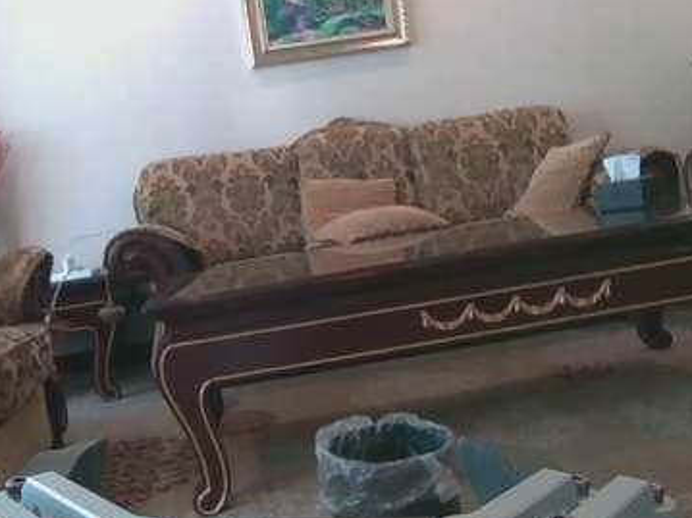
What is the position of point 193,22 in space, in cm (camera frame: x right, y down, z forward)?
(-75.9, -118.2, 375.3)

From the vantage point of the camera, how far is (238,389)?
274.8cm

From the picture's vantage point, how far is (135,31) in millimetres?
3701

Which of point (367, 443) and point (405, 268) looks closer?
point (367, 443)

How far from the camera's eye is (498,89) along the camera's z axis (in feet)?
13.310

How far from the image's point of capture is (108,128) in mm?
3700

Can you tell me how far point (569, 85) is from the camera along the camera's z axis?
4121 millimetres

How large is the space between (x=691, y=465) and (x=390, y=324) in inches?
27.45

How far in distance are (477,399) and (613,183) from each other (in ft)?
2.427

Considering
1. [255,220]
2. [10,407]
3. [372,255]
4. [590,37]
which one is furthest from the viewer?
[590,37]

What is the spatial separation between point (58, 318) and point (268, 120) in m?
1.530

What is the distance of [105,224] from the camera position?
12.130 feet

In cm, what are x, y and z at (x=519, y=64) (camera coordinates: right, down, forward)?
(87.6, -99.5, 407.0)

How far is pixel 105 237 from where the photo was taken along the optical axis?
11.997 feet

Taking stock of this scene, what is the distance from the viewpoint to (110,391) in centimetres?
299.9

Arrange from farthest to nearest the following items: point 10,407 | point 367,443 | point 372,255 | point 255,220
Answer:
point 255,220 > point 372,255 > point 10,407 > point 367,443

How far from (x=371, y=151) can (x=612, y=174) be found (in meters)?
1.568

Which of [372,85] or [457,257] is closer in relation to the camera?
[457,257]

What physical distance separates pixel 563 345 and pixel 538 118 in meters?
1.318

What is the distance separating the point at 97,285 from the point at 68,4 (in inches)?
62.58

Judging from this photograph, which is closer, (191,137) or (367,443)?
(367,443)

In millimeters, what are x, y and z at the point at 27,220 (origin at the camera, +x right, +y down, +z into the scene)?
(-1587, -195, 3642)

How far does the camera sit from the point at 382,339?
1.782m
